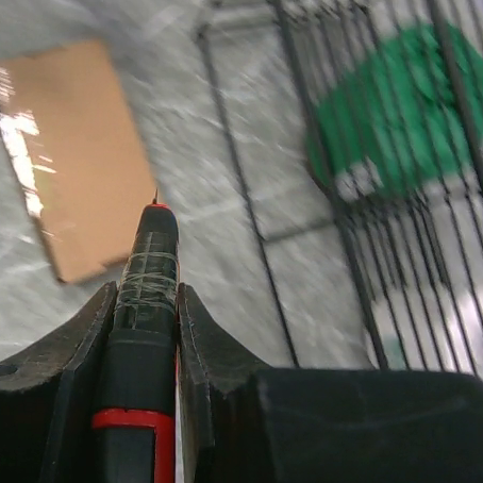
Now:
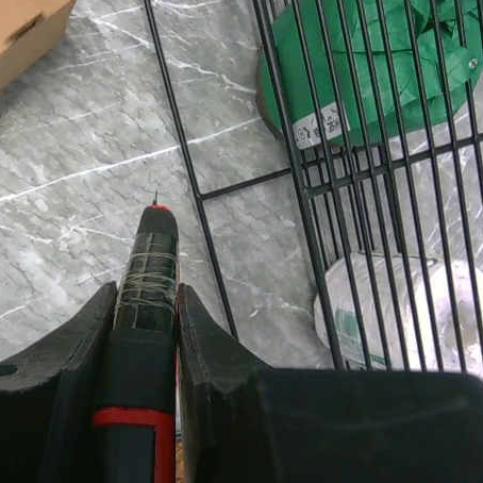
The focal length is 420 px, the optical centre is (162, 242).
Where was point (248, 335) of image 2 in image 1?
[306, 359]
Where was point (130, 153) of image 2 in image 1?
[205, 207]
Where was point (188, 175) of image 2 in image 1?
[253, 223]
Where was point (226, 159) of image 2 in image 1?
[282, 210]
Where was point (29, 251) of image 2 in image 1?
hidden
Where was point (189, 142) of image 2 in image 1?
[252, 197]
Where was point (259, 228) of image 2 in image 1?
[312, 267]
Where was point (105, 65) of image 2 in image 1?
[186, 141]
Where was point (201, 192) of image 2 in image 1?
[263, 237]
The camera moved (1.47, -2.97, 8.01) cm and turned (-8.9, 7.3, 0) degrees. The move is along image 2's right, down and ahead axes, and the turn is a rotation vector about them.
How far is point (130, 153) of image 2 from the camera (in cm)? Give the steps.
Same point in image 1: (205, 207)
Lens distortion: small
Without the rotation = (205, 207) rotated by (8.9, -7.3, 0) degrees = (152, 140)
Parallax in x = 152 - 130 = 22 px
Pixels from centre = 152 - 162 = -10 px
Depth = (focal length * move right - pixels from centre * move ahead) / parallax = (420 * 1.47 - (-10) * 8.01) / 22 = (617.4 - (-80.1)) / 22 = 697.5 / 22 = 31.7 cm
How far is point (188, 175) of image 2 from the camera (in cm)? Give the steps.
Same point in image 1: (253, 223)
Lens distortion: small
Without the rotation = (253, 223) rotated by (8.9, -7.3, 0) degrees = (199, 158)
Parallax in y = 158 - 175 = -17 px
Pixels from centre = 158 - 242 = -84 px
Depth = (focal length * move down - pixels from centre * move ahead) / parallax = (420 * (-2.97) - (-84) * 8.01) / (-17) = (-1247.4 - (-672.84)) / (-17) = -574.56 / (-17) = 33.8 cm
